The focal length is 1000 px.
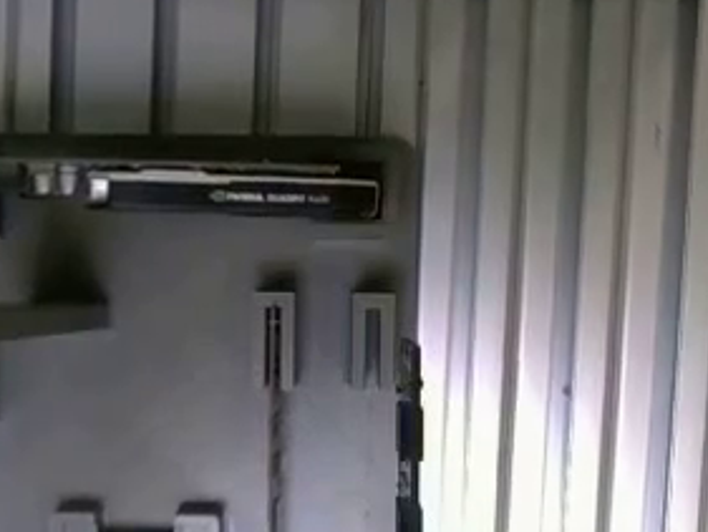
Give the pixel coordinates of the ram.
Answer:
[404,472]

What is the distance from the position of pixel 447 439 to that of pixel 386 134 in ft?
0.388

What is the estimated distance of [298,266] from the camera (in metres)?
0.378

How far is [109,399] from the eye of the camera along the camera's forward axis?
0.377 m

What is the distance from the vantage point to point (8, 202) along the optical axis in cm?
37.7

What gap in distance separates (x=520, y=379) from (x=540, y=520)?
0.056 m

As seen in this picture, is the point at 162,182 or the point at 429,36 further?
the point at 429,36

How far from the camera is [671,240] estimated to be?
1.269 ft

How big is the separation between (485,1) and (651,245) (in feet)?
0.367

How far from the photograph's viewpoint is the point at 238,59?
386 millimetres

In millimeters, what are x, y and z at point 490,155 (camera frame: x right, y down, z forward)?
(51, -41, 385)

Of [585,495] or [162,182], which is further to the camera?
[585,495]

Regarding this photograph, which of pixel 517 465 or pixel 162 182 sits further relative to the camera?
pixel 517 465

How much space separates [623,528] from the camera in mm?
385

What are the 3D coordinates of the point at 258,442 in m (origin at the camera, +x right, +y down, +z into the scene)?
(-0.037, 0.068, 0.377)

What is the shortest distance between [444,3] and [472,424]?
160 millimetres

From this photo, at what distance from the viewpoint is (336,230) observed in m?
0.378

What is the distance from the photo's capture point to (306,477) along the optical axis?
0.377 meters
